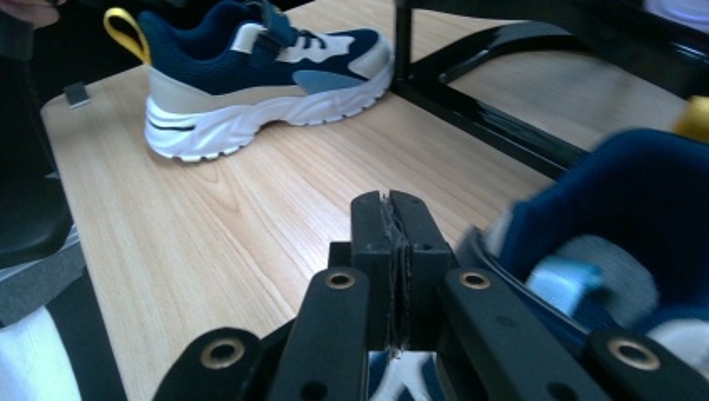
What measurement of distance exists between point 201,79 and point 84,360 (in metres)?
0.22

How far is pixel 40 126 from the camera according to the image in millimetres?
378

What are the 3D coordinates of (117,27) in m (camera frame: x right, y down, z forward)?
(-0.164, -0.120, 0.251)

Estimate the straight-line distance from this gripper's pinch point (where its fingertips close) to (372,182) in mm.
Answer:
157

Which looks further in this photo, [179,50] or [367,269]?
[179,50]

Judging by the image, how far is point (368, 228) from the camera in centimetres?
8.7

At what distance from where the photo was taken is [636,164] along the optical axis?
0.13 meters

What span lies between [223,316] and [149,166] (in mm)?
167

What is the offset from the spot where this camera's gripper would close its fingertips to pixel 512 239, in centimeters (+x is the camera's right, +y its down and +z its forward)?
(4.2, 0.6, 0.3)

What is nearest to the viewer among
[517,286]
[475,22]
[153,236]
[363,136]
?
[517,286]

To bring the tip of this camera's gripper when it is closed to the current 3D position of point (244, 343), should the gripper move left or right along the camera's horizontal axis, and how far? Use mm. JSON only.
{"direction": "left", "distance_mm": 26}

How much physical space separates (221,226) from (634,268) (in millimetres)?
231

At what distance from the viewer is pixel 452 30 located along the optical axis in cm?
42.0

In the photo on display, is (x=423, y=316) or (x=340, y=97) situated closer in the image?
(x=423, y=316)

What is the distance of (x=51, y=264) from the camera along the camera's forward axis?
13.10 inches

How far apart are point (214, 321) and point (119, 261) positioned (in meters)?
0.09

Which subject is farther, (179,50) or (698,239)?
(179,50)

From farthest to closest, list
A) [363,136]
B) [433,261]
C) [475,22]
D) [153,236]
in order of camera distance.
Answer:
[475,22]
[363,136]
[153,236]
[433,261]

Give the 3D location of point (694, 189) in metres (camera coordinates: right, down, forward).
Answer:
(0.114, -0.003, 0.121)

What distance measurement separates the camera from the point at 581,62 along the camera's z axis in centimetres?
35.2

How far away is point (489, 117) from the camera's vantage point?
0.29 m

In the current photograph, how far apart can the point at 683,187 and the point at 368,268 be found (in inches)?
4.72

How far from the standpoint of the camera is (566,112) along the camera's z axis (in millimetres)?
303

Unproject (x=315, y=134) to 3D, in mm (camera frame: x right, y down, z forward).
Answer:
(-33, -56, 313)

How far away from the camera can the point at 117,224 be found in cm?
26.3

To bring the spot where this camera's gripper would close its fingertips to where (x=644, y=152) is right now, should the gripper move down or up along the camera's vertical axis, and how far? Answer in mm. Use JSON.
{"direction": "up", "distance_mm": 23}

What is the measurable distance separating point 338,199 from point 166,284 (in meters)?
0.12
